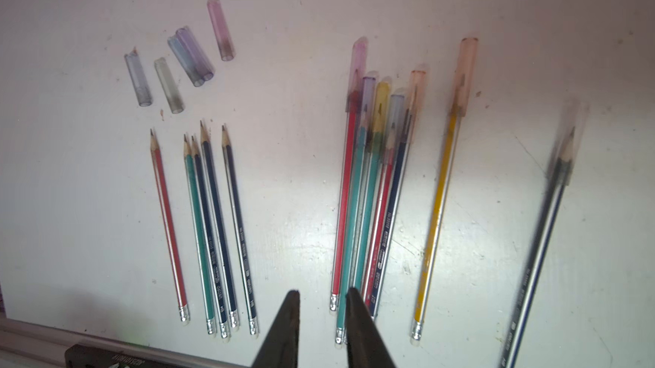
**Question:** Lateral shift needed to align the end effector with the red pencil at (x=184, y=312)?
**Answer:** 0.147 m to the left

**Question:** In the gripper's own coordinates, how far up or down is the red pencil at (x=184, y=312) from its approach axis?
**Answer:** 0.159 m down

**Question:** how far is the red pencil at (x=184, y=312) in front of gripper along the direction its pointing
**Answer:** 0.102 m

